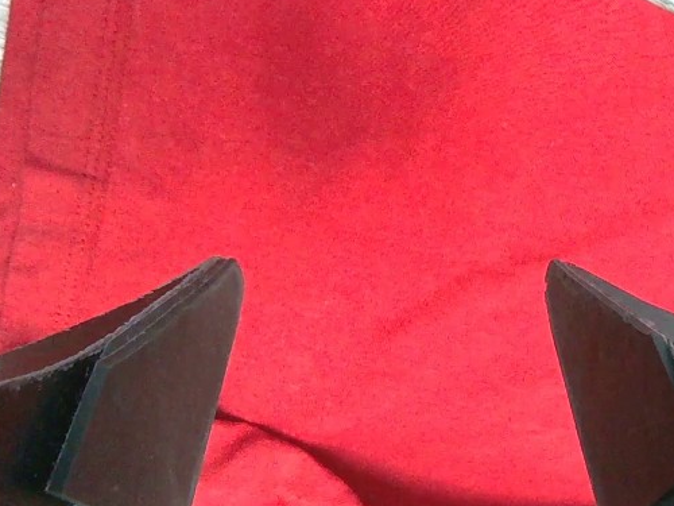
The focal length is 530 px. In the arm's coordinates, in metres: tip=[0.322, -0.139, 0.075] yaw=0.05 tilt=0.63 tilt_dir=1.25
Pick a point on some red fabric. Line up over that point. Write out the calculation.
Red fabric: at (339, 85)
Spot straight below the gripper: (354, 209)
Offset right in the picture ≈ -0.005 m
Offset up in the picture ≈ 0.047 m
Picture right, in the arm's axes = (cos(yaw), sin(yaw)) = (cos(0.05), sin(0.05)) = (0.999, 0.050)
Picture up, in the arm's axes = (-sin(yaw), cos(yaw)) = (-0.050, 0.999)
Move = offset right · picture right + offset up · picture up = -0.005 · (0.999, 0.050) + 0.047 · (-0.050, 0.999) = (-0.007, 0.047) m
New position = tip + move = (0.322, -0.139) + (-0.007, 0.047) = (0.315, -0.092) m
Distance to move = √((-0.007)² + 0.047²) = 0.048 m
Lined up before the move (within 0.02 m)? 0.048 ≥ 0.02, so no
